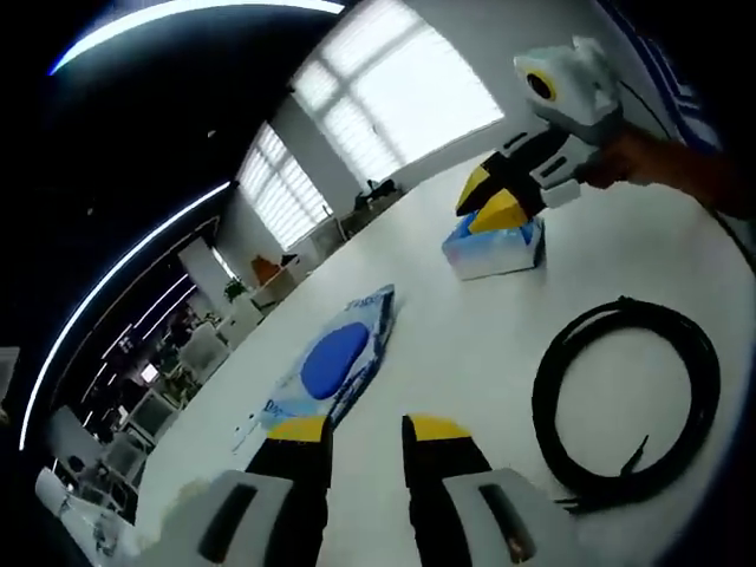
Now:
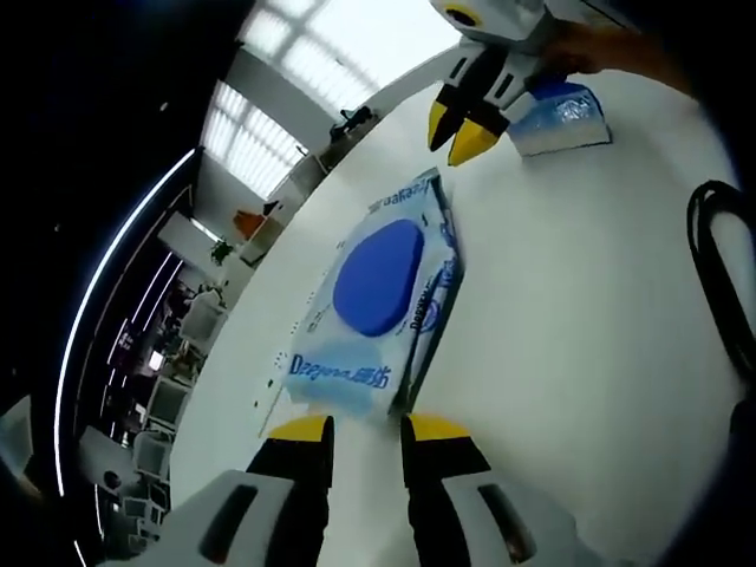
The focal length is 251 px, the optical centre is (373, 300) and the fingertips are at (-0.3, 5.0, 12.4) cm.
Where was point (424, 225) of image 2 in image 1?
[370, 329]
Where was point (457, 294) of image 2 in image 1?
[369, 383]
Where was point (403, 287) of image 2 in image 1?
[340, 373]
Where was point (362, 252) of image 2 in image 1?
[328, 341]
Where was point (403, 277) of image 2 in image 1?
[342, 366]
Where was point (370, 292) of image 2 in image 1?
[323, 370]
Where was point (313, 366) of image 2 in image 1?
[278, 409]
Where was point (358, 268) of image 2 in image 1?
[322, 353]
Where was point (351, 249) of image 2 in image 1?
[323, 336]
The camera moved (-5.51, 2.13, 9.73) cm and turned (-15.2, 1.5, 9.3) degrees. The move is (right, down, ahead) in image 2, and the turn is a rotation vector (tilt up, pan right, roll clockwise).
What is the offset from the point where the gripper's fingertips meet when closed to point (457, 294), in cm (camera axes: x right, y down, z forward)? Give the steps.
Same point in image 1: (369, 383)
Lens distortion: small
Corrected for the turn = (369, 383) rotated by (15.2, -1.5, -9.3) degrees = (370, 314)
Shift in x = 370 - 457 = -87 px
Pixels from centre = 370 - 373 = -3 px
Depth = (focal length · move right - pixels from centre · move ahead) / shift = (251 · (-5.51) - (-3) · 9.73) / (-87) = (-1383.01 - (-29.19)) / (-87) = -1353.82 / (-87) = 15.6 cm
Right of the camera ≈ 5.5 cm
Down from the camera ≈ -0.4 cm
Offset = (right, down, depth) - fingertips = (5.5, -0.4, 15.6) - (-0.3, 5.0, 12.4) = (5.8, -5.4, 3.2) cm
Between the fingers? no
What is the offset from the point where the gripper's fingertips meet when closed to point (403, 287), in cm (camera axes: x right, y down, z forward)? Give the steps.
Same point in image 1: (340, 373)
Lens distortion: small
Corrected for the turn = (340, 373) rotated by (15.2, -1.5, -9.3) degrees = (341, 310)
Shift in x = 341 - 403 = -62 px
Pixels from centre = 341 - 373 = -32 px
Depth = (focal length · move right - pixels from centre · move ahead) / shift = (251 · (-5.51) - (-32) · 9.73) / (-62) = (-1383.01 - (-311.36)) / (-62) = -1071.65 / (-62) = 17.3 cm
Right of the camera = (x - centre x) · depth / focal length = (403 - 373) · 17.3 / 251 = 2.1 cm
Down from the camera = (y - centre y) · depth / focal length = (287 - 300) · 17.3 / 251 = -0.9 cm
Offset = (right, down, depth) - fingertips = (2.1, -0.9, 17.3) - (-0.3, 5.0, 12.4) = (2.4, -5.9, 4.9) cm
Between the fingers? no
